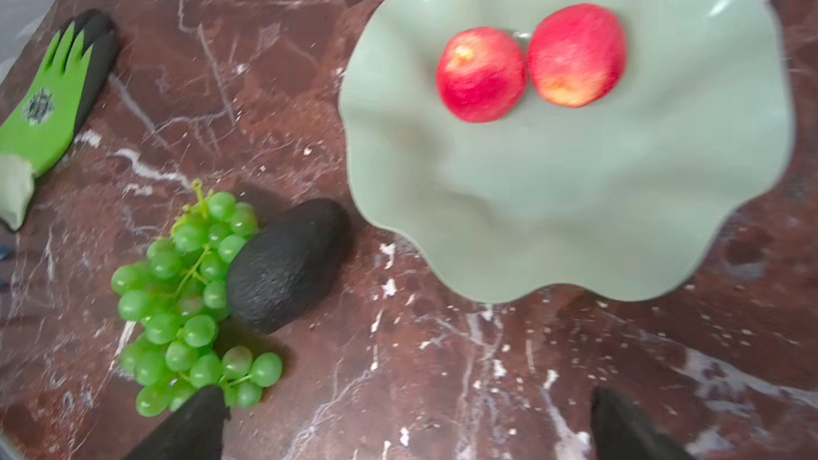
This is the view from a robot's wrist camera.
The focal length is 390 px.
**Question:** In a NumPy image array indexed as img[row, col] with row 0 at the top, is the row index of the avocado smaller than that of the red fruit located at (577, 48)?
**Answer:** no

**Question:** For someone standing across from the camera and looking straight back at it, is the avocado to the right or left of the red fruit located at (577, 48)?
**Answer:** right

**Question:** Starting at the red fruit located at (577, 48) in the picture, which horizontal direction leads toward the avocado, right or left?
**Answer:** left

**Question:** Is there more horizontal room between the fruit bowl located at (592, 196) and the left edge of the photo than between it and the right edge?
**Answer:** yes

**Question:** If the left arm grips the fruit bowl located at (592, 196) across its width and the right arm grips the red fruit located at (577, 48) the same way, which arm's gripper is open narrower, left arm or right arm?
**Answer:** right arm

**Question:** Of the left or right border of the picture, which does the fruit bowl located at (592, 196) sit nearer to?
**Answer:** right

